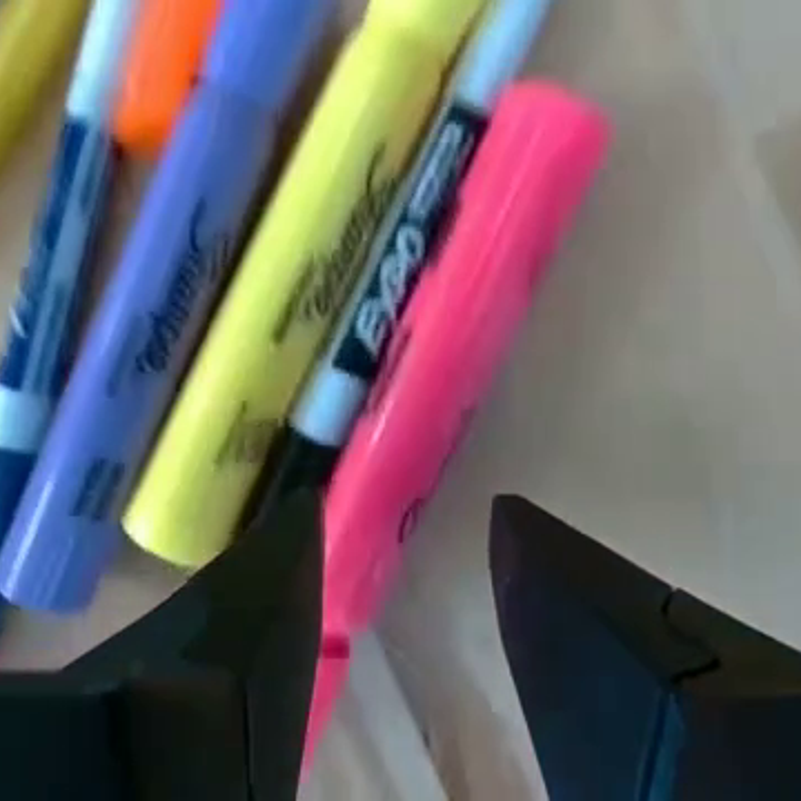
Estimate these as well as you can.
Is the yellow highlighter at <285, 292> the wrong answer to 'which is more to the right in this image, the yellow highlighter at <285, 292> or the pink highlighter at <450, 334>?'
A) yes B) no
A
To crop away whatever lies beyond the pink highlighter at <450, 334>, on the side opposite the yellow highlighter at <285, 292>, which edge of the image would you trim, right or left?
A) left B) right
B
